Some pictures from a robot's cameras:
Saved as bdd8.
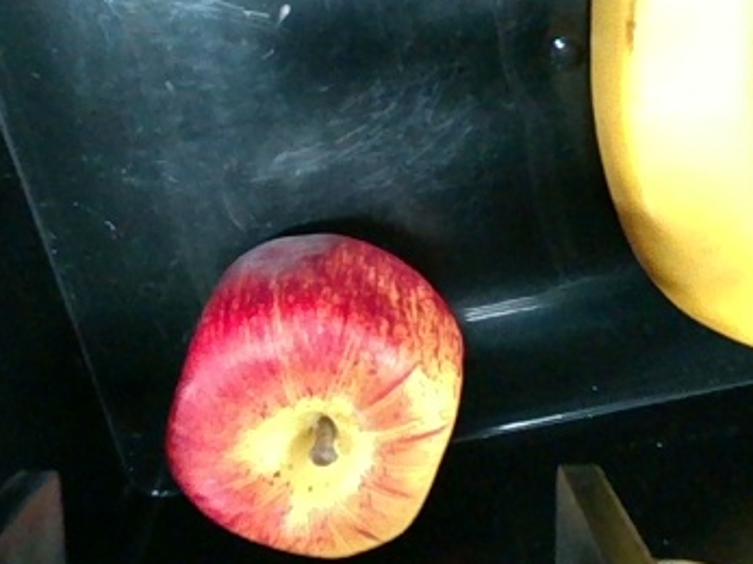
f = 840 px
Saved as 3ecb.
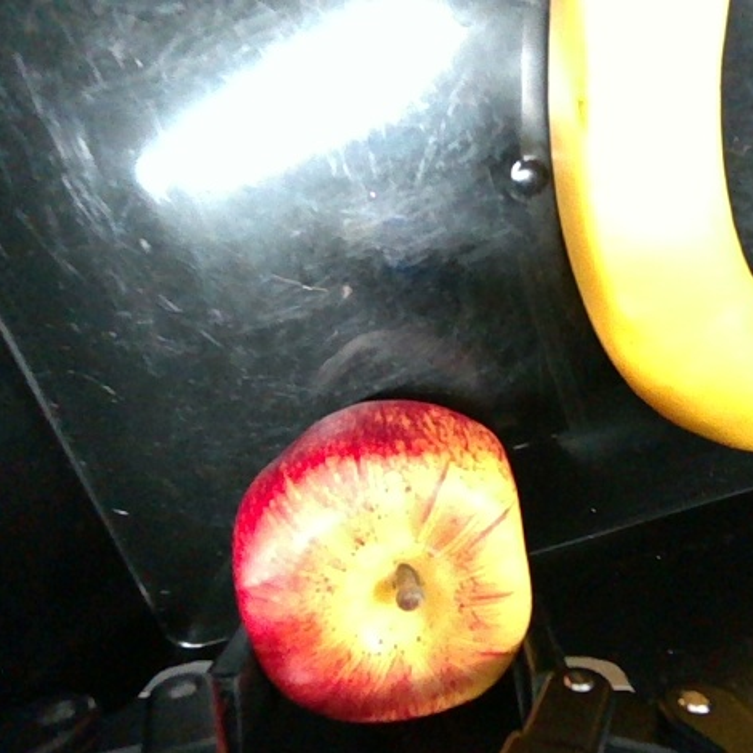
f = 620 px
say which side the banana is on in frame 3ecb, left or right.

right

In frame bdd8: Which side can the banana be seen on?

right

